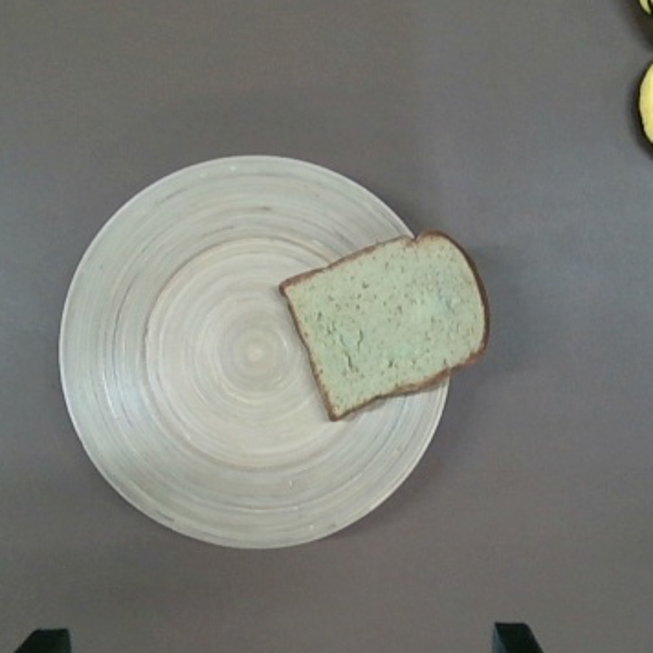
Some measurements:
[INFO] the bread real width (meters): 0.14
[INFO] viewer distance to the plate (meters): 0.58
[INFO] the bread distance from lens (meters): 0.52
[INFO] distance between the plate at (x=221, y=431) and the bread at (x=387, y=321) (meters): 0.16
